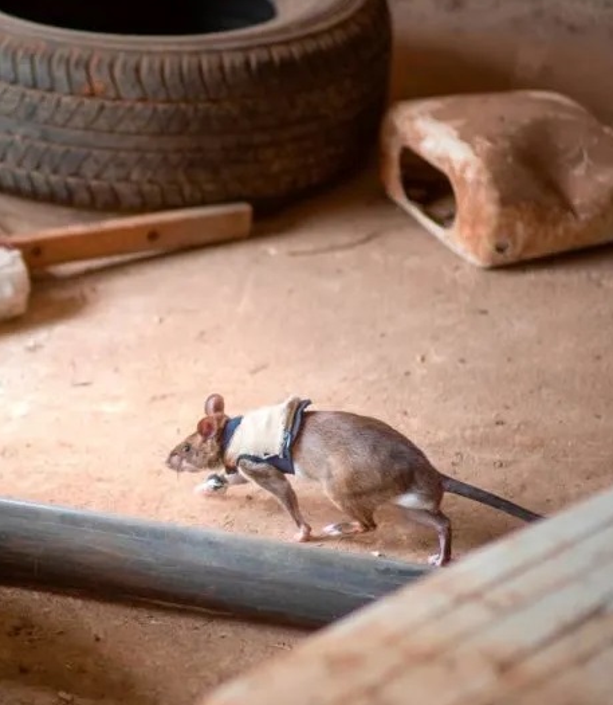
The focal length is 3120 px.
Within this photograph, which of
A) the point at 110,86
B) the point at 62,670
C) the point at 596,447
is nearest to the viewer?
the point at 62,670

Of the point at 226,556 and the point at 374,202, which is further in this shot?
the point at 374,202

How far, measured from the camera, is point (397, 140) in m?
8.03

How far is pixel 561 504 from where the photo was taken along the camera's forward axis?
5.80m

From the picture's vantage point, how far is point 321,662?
8.70 feet

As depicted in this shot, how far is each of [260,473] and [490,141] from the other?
2329 mm

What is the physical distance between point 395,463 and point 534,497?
0.61 m

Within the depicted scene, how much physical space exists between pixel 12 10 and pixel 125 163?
61.5 inches

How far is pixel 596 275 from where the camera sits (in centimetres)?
759

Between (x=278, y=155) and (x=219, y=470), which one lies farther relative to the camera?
(x=278, y=155)

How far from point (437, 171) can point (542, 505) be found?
2.88 meters

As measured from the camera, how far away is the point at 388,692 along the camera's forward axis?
8.52ft

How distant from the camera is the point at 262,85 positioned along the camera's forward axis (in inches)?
295

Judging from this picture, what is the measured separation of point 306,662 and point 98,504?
3.02 m

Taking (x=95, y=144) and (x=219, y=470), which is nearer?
(x=219, y=470)

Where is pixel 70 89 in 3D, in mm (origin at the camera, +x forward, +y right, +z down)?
(7305, -553, -615)

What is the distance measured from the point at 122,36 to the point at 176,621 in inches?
108

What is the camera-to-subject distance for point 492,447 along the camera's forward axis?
6.14 m

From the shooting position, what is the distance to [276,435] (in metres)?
5.42

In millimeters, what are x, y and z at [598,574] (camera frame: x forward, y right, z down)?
(2920, 273, 207)

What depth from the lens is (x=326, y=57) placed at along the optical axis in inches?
303

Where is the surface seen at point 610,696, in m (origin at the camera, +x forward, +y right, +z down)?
(2.65, 0.26, 0.29)

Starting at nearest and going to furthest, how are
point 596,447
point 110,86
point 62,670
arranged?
1. point 62,670
2. point 596,447
3. point 110,86
